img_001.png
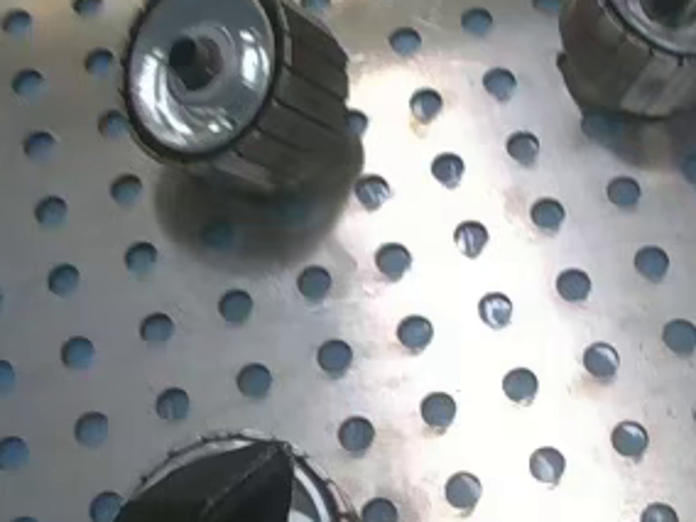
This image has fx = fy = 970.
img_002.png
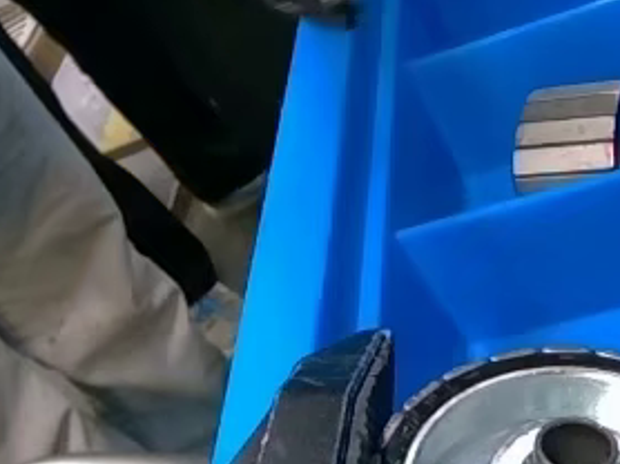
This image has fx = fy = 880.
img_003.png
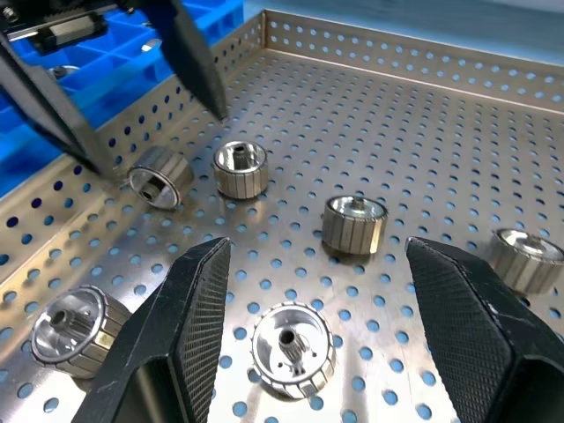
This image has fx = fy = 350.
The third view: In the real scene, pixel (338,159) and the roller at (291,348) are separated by seventeen centimetres, point to point.
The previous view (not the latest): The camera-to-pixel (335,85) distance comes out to sixteen centimetres.
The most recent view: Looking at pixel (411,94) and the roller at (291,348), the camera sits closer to the roller at (291,348).
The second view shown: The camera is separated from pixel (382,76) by seventeen centimetres.
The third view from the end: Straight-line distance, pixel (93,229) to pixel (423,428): seven centimetres.
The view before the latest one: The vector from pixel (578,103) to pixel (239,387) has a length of eight centimetres.
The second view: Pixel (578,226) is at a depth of fifteen centimetres.
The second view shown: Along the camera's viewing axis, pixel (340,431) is eight centimetres out.
